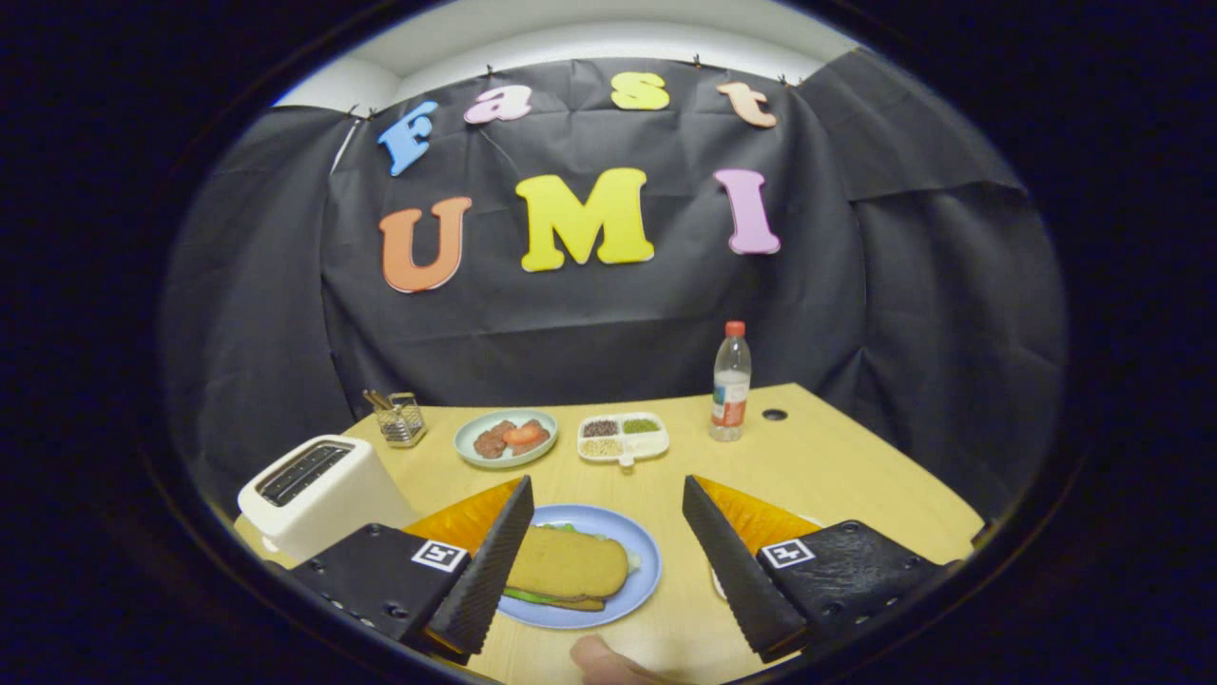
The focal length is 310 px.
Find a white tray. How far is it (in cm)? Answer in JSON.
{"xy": [644, 445], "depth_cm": 49.1}
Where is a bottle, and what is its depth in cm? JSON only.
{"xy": [733, 362], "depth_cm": 46.8}
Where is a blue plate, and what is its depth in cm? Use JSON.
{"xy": [597, 521], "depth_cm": 30.9}
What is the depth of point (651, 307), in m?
0.808
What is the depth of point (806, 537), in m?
0.063
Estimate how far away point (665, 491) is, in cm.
38.3
